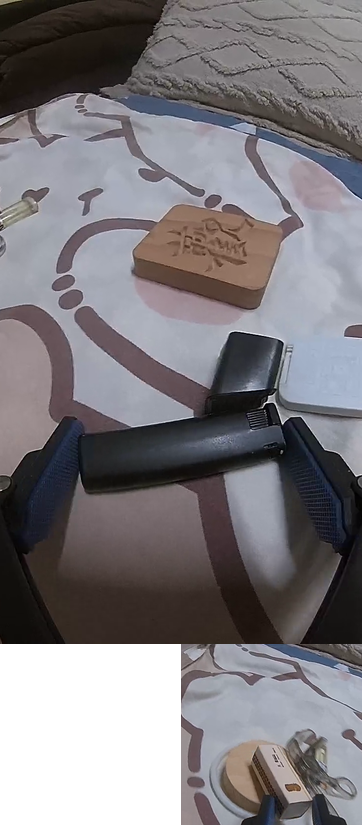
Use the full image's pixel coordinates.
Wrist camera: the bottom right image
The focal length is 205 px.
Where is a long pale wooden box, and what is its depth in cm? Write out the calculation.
Location: (281, 779)
Opposite edges: (263, 790), (296, 772)
Size in the image = √((296 - 263)² + (790 - 772)²) = 38 px
Actual size ≈ 2.5 cm
Distance from the camera = focal length × actual size / size in the image = 205 × 2.5 / 38 = 13.5 cm
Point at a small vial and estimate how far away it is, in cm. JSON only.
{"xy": [321, 753], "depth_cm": 21.3}
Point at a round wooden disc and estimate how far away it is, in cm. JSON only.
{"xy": [239, 776], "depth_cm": 14.9}
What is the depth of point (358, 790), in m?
0.192
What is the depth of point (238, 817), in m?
0.135
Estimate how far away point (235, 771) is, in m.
0.151
